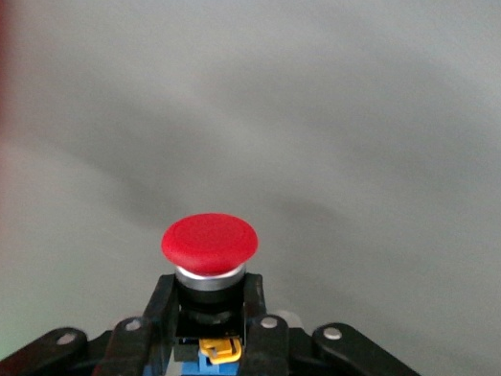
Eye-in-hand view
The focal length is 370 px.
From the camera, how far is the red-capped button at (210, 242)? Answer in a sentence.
The red-capped button at (210, 242) has a depth from the camera of 0.143 meters.
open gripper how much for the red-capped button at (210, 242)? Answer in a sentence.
From the image, the width of the red-capped button at (210, 242) is estimated at 0.038 meters.
